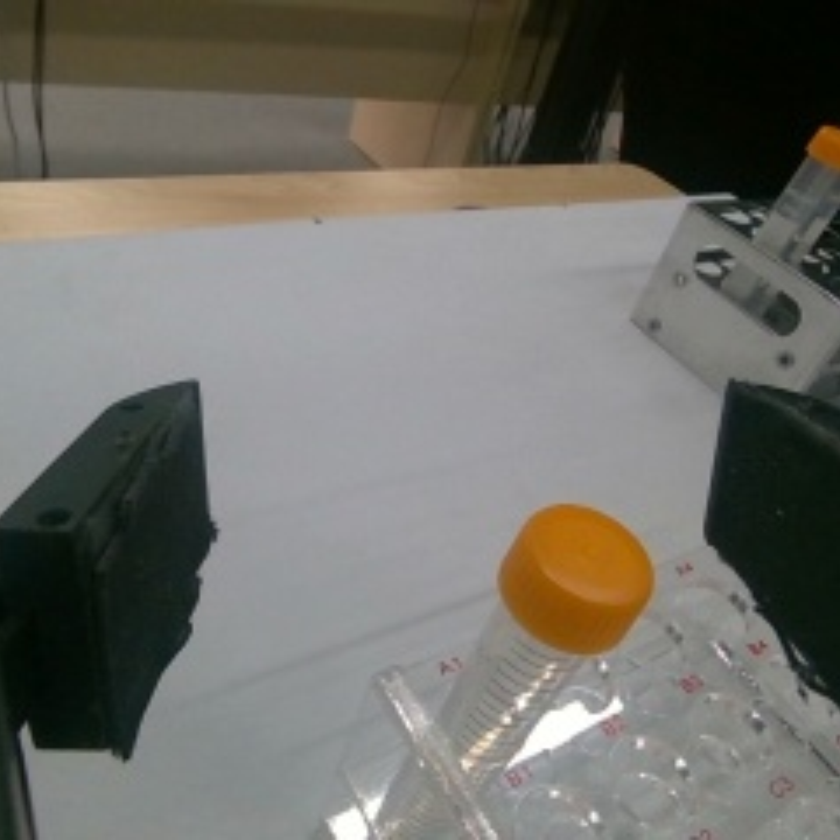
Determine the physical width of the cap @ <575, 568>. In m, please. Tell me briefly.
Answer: To fit around the cap @ <575, 568>, the fingers should spread 0.019 m.
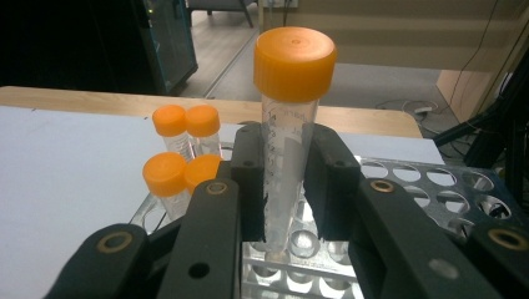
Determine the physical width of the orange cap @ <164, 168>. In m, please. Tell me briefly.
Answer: To fit around the orange cap @ <164, 168>, the fingers should spread 0.019 m.
